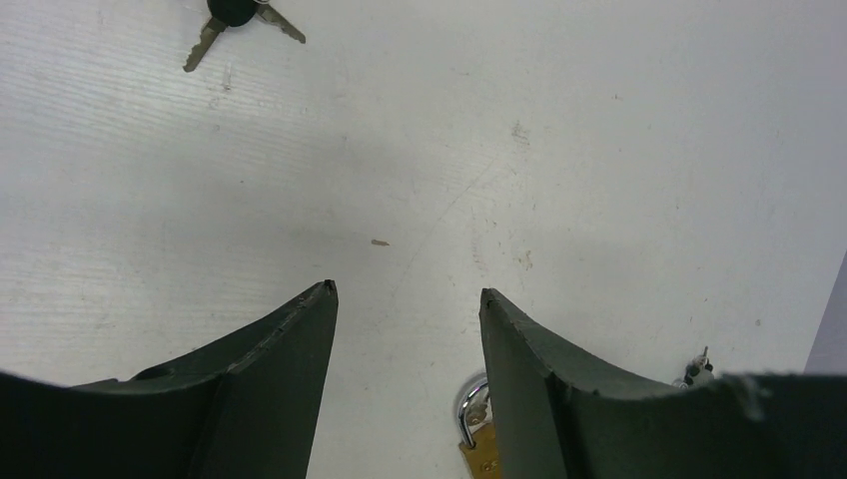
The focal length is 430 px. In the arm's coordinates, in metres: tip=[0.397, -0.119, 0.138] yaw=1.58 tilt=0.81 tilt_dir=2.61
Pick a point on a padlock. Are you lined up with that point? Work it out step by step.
Padlock: at (477, 446)
Going straight down, the gripper lands at: (314, 233)
Gap right in the image ~ 0.121 m
Gap up in the image ~ -0.185 m
Image right, in the arm's axes = (cos(yaw), sin(yaw)) = (cos(1.58), sin(1.58)) = (-0.009, 1.000)
Image up, in the arm's axes = (-sin(yaw), cos(yaw)) = (-1.000, -0.009)
Move = gap right * image right + gap up * image up = 0.121 * (-0.009, 1.000) + (-0.185) * (-1.000, -0.009) = (0.184, 0.123) m
Target = tip + move = (0.397, -0.119) + (0.184, 0.123) = (0.581, 0.004) m
Length of the move = sqrt(0.184**2 + 0.123**2) = 0.221 m
Lined up (within 0.02 m)? 0.221 >= 0.02, so no
